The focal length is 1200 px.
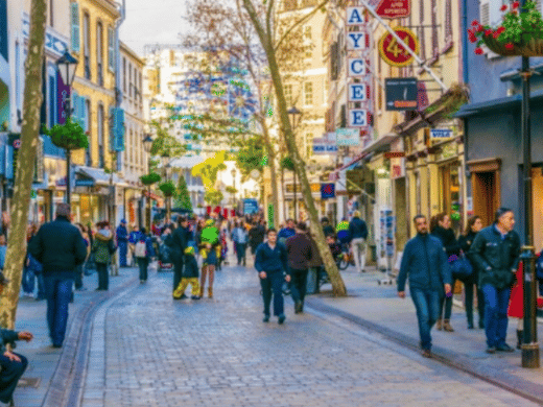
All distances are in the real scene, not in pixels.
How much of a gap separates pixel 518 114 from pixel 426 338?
5.90 metres

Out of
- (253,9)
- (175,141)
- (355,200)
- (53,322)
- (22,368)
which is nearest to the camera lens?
(22,368)

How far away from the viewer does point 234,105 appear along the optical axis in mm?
44972

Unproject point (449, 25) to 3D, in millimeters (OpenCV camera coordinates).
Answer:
(3720, -3720, 25064)

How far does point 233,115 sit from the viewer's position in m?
45.4

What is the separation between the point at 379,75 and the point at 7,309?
86.6ft

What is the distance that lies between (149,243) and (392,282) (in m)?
14.9

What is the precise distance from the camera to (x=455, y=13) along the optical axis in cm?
2427

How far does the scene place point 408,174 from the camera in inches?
1265

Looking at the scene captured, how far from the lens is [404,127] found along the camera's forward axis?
101ft

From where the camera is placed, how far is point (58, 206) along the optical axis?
16774 mm

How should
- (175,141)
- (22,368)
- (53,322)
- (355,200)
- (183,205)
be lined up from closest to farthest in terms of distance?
(22,368), (53,322), (355,200), (175,141), (183,205)

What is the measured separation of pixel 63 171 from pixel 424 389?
100ft

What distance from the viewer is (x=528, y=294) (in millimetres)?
13286

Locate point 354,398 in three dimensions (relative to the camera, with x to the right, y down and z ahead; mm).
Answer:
(796, 1867, 11559)

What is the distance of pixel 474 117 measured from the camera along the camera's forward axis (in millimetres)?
21600

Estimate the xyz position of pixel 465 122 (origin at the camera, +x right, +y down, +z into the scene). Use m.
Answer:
(3.57, -1.49, 22.16)

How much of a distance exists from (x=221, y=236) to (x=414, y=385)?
3555 centimetres

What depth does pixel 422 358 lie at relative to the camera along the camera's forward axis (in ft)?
48.7

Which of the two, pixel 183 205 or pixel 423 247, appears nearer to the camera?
pixel 423 247

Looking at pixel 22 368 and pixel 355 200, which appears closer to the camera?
pixel 22 368

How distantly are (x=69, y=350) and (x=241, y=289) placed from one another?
48.9 feet
